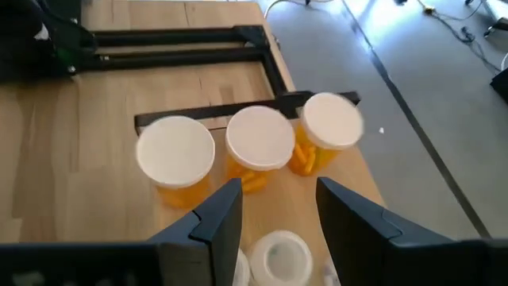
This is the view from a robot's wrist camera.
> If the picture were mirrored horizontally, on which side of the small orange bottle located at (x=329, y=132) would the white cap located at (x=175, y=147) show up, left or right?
right
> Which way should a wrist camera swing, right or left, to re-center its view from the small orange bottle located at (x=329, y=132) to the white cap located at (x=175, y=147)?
left
